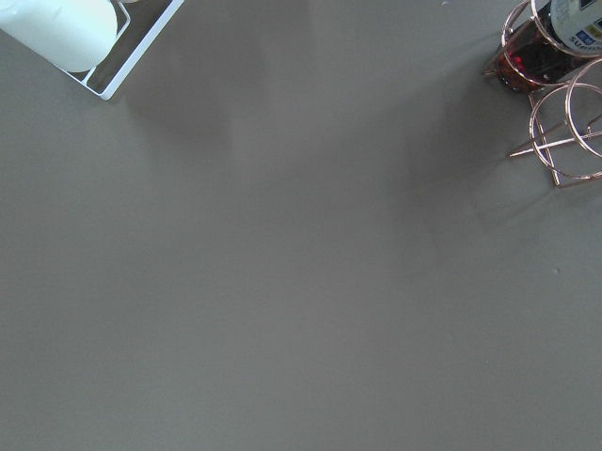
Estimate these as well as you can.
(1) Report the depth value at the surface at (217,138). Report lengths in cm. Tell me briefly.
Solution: Seen from the camera, the surface at (217,138) lies at a depth of 45.7 cm.
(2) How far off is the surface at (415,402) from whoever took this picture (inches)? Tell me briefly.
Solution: The range from the camera to the surface at (415,402) is 16.9 in.
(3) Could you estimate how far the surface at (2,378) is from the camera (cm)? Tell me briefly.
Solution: Relative to the camera, the surface at (2,378) sits at a depth of 44.5 cm.
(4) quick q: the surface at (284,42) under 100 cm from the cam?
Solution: Yes
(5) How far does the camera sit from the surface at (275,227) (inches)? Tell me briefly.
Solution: Along the camera's viewing axis, the surface at (275,227) is 17.6 in out.
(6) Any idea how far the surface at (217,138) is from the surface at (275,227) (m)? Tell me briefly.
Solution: Taking depth into account, the surface at (217,138) and the surface at (275,227) are 0.112 m apart.
